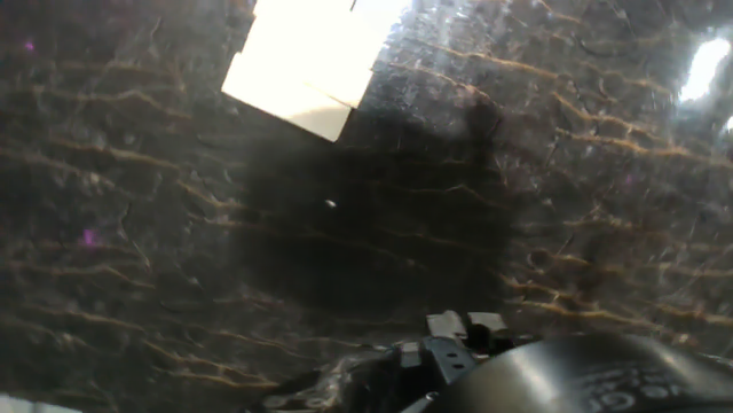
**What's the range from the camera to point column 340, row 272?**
0.432 m

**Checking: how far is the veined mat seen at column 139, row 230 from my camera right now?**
0.415 m

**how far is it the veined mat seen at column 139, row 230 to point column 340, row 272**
0.164 m

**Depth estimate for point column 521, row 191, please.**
0.418 m

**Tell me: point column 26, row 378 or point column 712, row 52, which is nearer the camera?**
Point column 712, row 52

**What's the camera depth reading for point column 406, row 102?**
0.394 m

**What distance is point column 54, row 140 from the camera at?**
0.392 m

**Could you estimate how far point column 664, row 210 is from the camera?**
0.428 m

